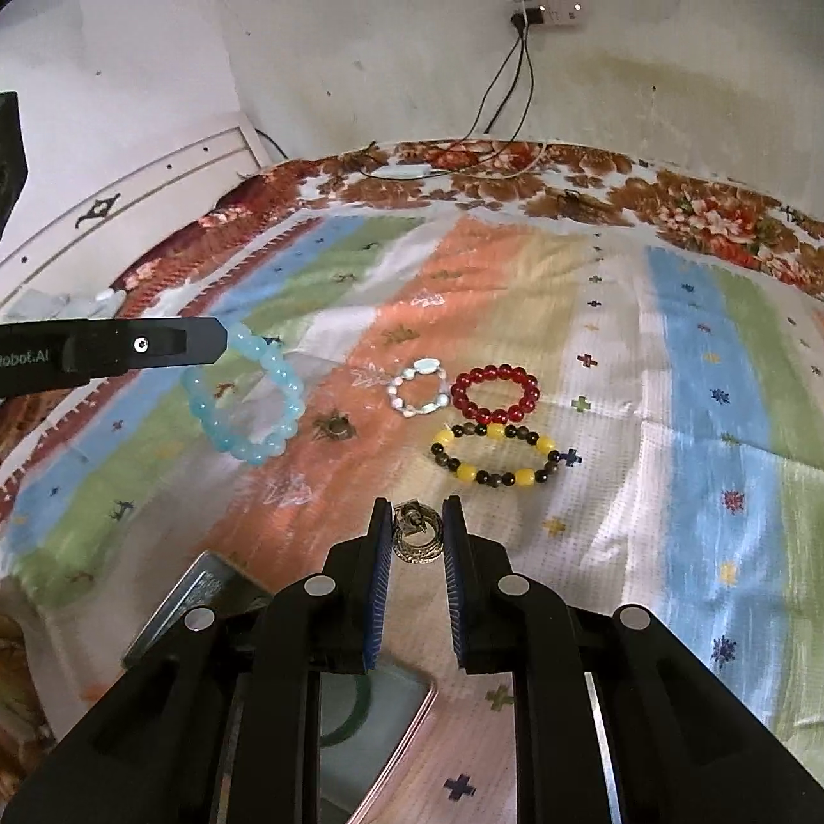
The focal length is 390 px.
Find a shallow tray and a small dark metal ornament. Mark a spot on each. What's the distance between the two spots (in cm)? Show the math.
Shallow tray: pixel (406, 715), depth ≈ 12.7 cm
Small dark metal ornament: pixel (419, 536), depth ≈ 11.8 cm
Offset across the image ≈ 8.4 cm
Depth offset = 12.7 - 11.8 = 0.9 cm
Total distance = sqrt(offset across the image^2 + depth offset^2) = sqrt(8.4^2 + 0.9^2) = 8.4 cm
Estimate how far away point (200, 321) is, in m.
0.13
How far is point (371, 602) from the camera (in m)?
0.08
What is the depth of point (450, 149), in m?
0.83
